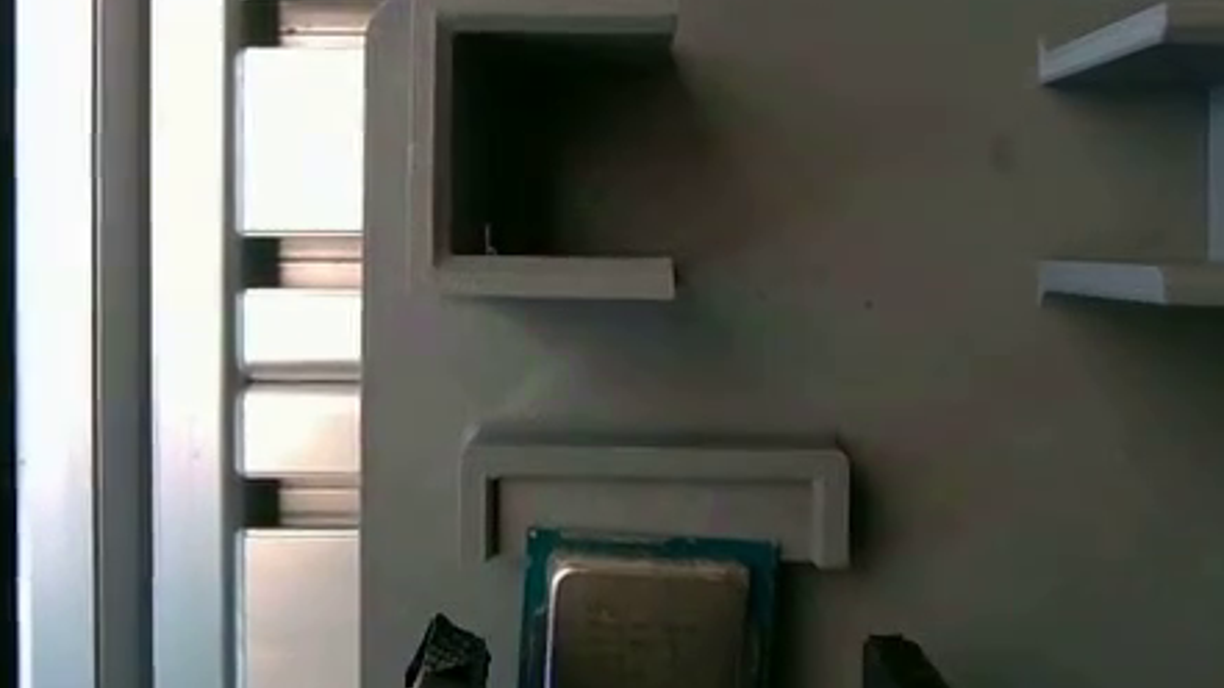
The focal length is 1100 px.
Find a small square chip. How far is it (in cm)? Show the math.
Pixel: (648, 625)
Endpoints: (523, 649), (764, 662)
Apparent size = √((764 - 523)² + (662 - 649)²) = 241 px
True size ≈ 3.6 cm
Depth = focal length × true size / apparent size = 1100 × 3.6 / 241 = 16.4 cm
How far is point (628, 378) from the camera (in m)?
0.176
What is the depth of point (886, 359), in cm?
17.6
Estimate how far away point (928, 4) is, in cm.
17.6
